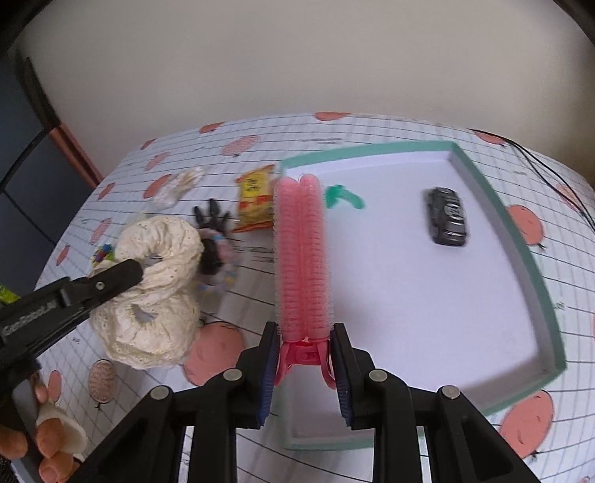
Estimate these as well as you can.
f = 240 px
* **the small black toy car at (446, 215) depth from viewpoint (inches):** 7.4
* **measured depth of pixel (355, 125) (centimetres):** 36.7
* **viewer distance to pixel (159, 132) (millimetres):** 686
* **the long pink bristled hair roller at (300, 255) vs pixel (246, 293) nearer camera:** long pink bristled hair roller at (300, 255)
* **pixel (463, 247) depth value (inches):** 7.7
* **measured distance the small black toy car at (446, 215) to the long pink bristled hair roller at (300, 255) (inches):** 6.1
